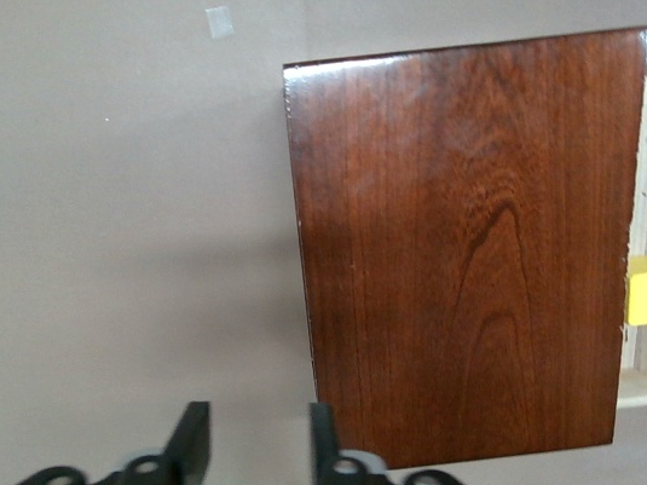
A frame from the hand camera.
Query: how wide would u say the box is
A: 4.4 cm
B: 14.2 cm
C: 25.4 cm
D: 7.9 cm
Result: C
